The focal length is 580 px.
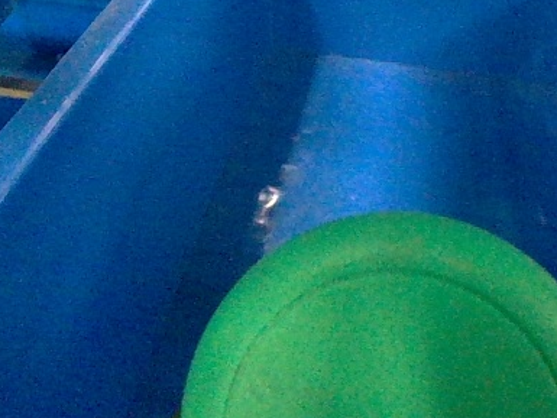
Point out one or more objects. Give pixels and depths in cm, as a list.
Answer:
- different bin [44,172]: 19.9 cm
- green button [402,366]: 6.4 cm

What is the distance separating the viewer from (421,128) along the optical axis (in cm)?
47.2

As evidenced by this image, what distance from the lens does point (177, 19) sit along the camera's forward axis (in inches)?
11.48

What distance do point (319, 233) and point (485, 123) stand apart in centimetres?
45.0

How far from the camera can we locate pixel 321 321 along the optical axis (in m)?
0.066

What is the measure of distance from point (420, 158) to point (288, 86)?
13.3 cm

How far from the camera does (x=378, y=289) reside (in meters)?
0.066

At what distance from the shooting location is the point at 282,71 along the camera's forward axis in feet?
1.678

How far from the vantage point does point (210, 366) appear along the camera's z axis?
7.0 cm

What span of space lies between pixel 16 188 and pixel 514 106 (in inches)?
17.00

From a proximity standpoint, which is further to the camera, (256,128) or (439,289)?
(256,128)

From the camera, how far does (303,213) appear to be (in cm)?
40.2

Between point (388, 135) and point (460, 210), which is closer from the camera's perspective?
point (460, 210)

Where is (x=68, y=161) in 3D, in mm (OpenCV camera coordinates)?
(-73, -17, 213)

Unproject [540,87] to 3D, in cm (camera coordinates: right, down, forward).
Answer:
(24.5, -11.3, 51.2)

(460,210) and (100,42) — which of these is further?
(460,210)

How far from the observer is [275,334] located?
0.068m
